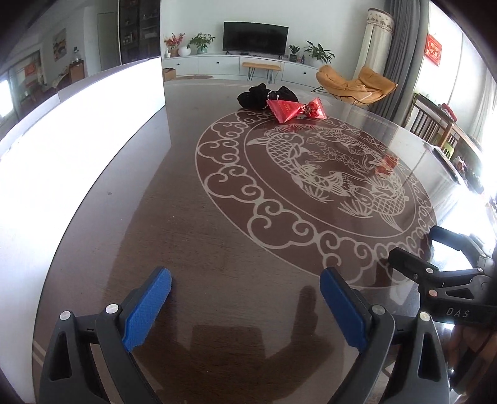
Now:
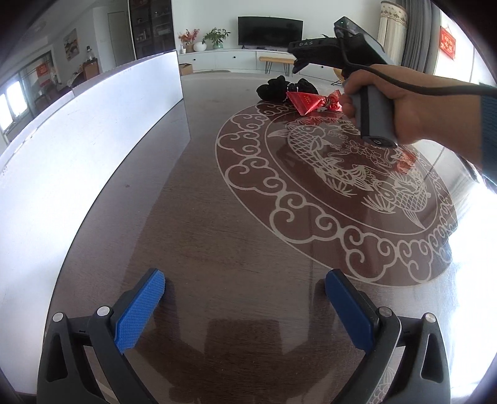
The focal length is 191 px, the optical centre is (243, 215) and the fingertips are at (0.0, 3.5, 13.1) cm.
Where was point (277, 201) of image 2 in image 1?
[255, 208]
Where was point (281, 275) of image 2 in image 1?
[259, 279]
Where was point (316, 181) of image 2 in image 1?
[294, 188]
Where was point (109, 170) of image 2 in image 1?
[92, 177]
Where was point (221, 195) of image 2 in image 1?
[201, 203]
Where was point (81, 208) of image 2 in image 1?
[65, 215]
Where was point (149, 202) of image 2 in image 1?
[131, 209]
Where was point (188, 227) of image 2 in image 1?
[168, 234]
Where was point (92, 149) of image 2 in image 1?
[76, 155]
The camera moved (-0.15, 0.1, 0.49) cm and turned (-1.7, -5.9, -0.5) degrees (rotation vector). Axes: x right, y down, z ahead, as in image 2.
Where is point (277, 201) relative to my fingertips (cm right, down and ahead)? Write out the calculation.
Match in image 1: (255, 208)
Lens distortion: small
Corrected for the turn = (255, 208) rotated by (1.7, 5.9, 0.5) degrees = (275, 202)
Parallax in x = 275 - 277 = -2 px, too small to triangulate
Depth by eye ≈ 15.3 cm
Right of the camera = (x - centre x) × depth / focal length = (277 - 243) × 15.3 / 191 = 2.7 cm
Down from the camera = (y - centre y) × depth / focal length = (201 - 215) × 15.3 / 191 = -1.1 cm
From the fingertips = (right, down, depth) - fingertips = (2.7, -1.1, 15.3) - (0.0, 3.5, 13.1) = (2.7, -4.6, 2.2) cm
Between the fingers? no
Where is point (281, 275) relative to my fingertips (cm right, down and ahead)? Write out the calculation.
Match in image 1: (259, 279)
Lens distortion: small
Corrected for the turn = (259, 279) rotated by (1.7, 5.9, 0.5) degrees = (278, 274)
Parallax in x = 278 - 281 = -3 px, too small to triangulate
Depth by eye ≈ 11.7 cm
Right of the camera = (x - centre x) × depth / focal length = (281 - 243) × 11.7 / 191 = 2.3 cm
Down from the camera = (y - centre y) × depth / focal length = (275 - 215) × 11.7 / 191 = 3.7 cm
From the fingertips = (right, down, depth) - fingertips = (2.3, 3.7, 11.7) - (0.0, 3.5, 13.1) = (2.3, 0.2, -1.4) cm
Between the fingers? maybe
